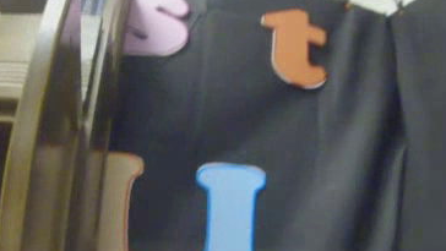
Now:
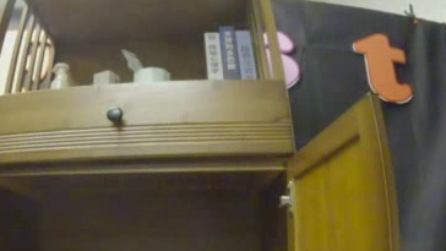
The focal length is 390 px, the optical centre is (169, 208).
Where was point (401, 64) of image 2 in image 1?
[318, 45]
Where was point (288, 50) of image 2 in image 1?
[180, 14]
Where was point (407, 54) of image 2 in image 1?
[328, 36]
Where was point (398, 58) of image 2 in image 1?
[316, 38]
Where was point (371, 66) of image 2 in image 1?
[280, 43]
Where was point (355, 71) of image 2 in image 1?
[258, 46]
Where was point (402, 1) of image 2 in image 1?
out of view
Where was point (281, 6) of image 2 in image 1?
out of view
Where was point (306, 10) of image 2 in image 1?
out of view
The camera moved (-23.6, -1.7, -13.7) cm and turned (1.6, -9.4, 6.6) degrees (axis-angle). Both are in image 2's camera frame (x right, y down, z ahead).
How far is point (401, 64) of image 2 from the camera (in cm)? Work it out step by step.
Match in image 1: (318, 45)
Lens distortion: too large to triangulate
Depth by eye: about 101.5 cm
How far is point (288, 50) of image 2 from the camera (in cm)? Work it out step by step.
Match in image 1: (180, 14)
Lens distortion: too large to triangulate
Depth by eye: about 103.8 cm
